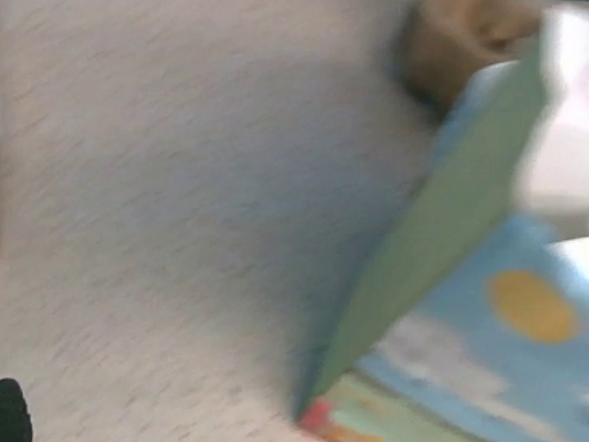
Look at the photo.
1. Looking from the camera, how much further away is the spot at pixel 94,13 than the spot at pixel 94,434? Answer in millimeters. No need to be exact.
173 mm
2. Could you work out the distance between the spot at pixel 428,262 and the bag near 449,284? Answer in millimeters. No need to be exact.
32 mm
3. I want to know how far the spot at pixel 547,297 is from the camera. Answer in millimeters. No need to be exact.
189 mm
4. Is it the case that the spot at pixel 428,262 lies farther from the camera than the spot at pixel 515,145?
yep
